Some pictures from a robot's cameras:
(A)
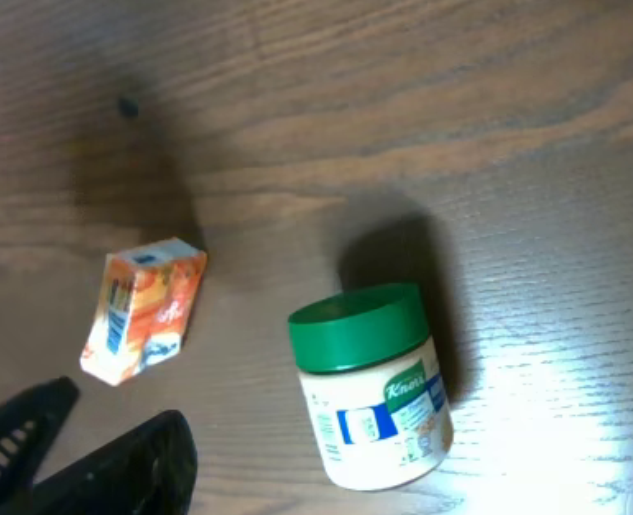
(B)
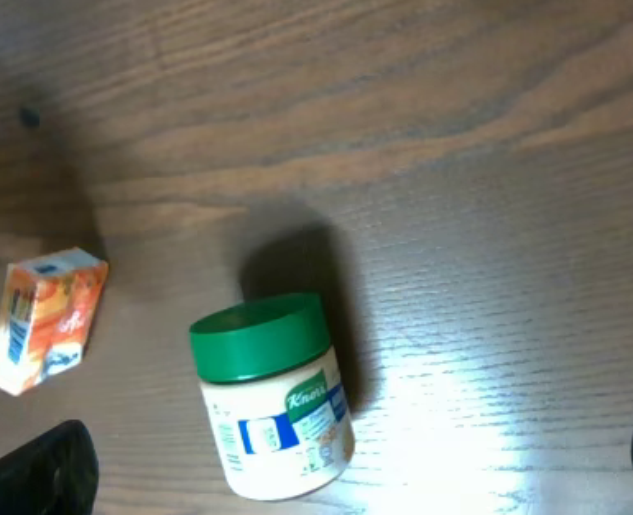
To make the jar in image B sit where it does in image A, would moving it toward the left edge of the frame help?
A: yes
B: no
B
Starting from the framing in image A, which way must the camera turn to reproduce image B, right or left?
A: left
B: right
B
